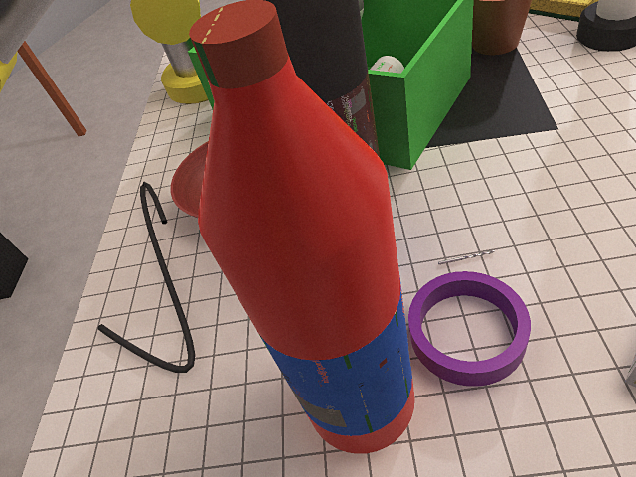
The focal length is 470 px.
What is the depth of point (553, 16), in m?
0.701
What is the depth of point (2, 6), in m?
0.613
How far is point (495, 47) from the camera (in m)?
0.658
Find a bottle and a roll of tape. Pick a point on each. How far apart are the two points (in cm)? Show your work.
Bottle: at (303, 233), depth ≈ 17.8 cm
Roll of tape: at (479, 290), depth ≈ 41.2 cm
Gap across the image ≈ 15.5 cm
Depth gap = 41.2 − 17.8 = 23.4 cm
Distance = √(gap across the image² + depth gap²) = √(15.5² + 23.4²) = 28.1 cm
